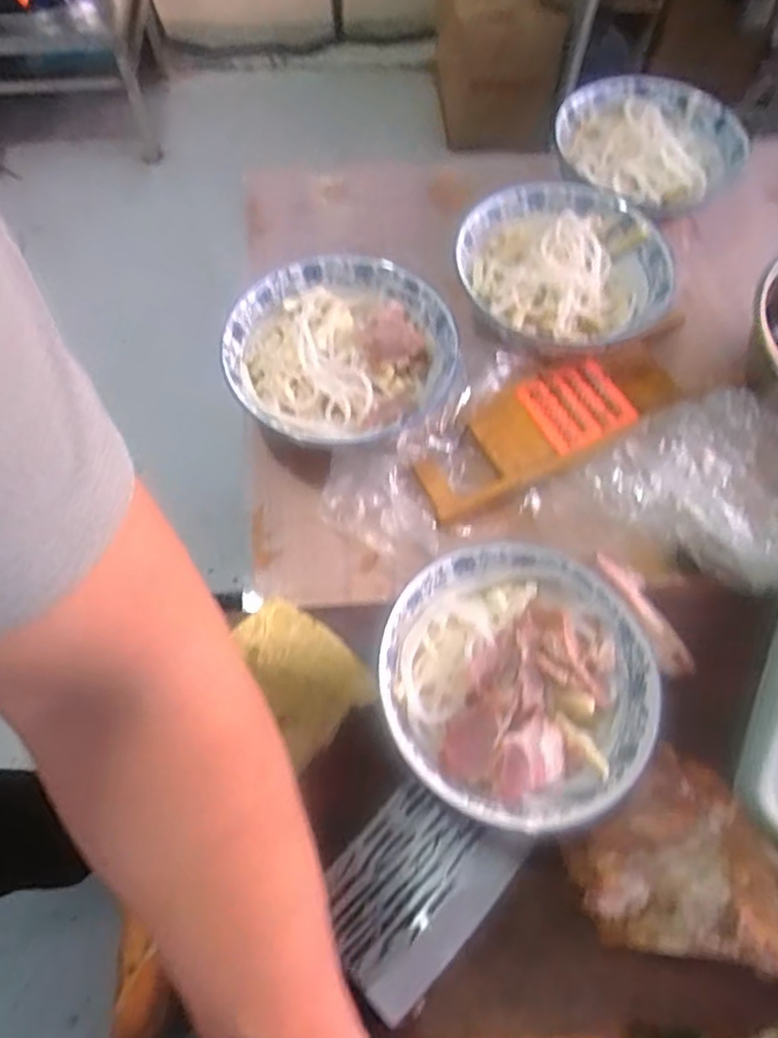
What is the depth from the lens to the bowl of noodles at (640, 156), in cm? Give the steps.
Edges: (554, 146), (751, 146)
Actual size parallel to the image plane ~ 22.4 cm
Apparent size = 751 - 554 = 197 px
Focal length ~ 680 px
Distance from the camera = focal length * actual size / apparent size = 680 * 22.4 / 197 = 77.3 cm
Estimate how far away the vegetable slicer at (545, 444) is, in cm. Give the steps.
Edges: (422, 490), (656, 360)
Actual size parallel to the image plane ~ 25.7 cm
Apparent size = sqrt((656 - 422)**2 + (490 - 360)**2) = 268 px
Distance from the camera = focal length * actual size / apparent size = 680 * 25.7 / 268 = 65.2 cm
